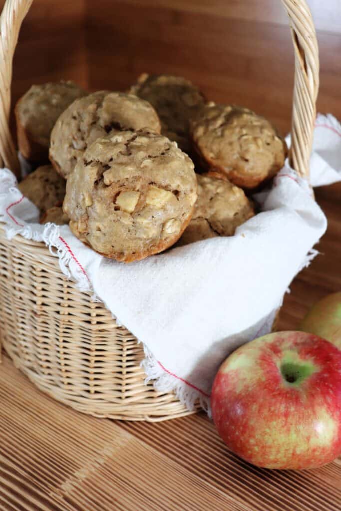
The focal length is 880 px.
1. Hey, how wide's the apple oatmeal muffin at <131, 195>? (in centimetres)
About 7.3 centimetres
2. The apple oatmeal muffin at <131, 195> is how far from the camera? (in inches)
About 18.7 inches
